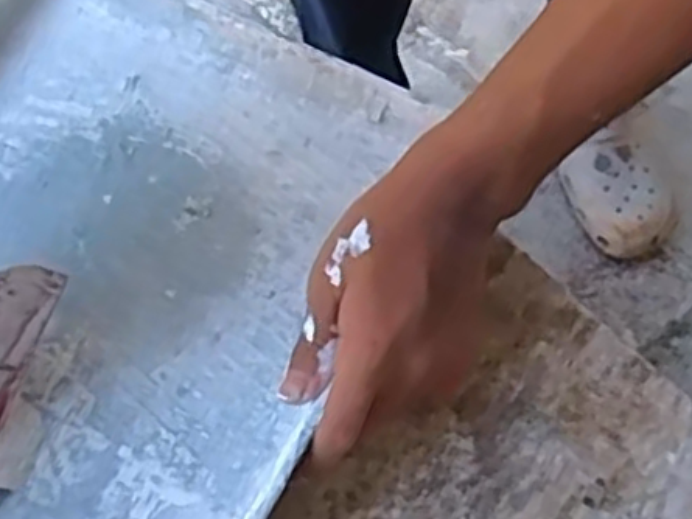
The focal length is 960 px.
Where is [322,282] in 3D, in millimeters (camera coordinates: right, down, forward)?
(-11, 10, 442)

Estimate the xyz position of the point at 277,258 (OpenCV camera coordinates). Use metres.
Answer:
(-0.036, 0.000, 0.503)

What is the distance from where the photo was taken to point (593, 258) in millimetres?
1134

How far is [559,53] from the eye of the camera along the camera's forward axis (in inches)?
15.52

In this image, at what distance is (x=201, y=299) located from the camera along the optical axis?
0.492 metres

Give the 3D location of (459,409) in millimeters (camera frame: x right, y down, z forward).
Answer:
(58, 77, 497)

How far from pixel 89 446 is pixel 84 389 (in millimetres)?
29

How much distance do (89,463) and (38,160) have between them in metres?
0.172

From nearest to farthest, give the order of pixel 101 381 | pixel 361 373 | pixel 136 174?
pixel 361 373 < pixel 101 381 < pixel 136 174

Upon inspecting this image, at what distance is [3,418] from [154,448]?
0.250 feet

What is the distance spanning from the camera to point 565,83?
15.59 inches

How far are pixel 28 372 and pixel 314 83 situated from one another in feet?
0.725

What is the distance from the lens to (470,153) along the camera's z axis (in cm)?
42.5

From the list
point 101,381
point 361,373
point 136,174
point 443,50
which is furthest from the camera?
point 443,50

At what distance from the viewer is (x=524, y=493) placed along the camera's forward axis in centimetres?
47.9

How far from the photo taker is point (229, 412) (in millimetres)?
466

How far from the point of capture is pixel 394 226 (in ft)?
1.420

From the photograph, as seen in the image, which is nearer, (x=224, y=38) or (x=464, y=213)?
(x=464, y=213)

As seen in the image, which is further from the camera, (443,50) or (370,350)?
(443,50)

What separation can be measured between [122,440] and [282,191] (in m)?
0.159

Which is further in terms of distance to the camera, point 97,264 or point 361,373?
point 97,264

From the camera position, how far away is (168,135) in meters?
0.534

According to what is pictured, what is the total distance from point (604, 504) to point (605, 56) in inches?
8.69
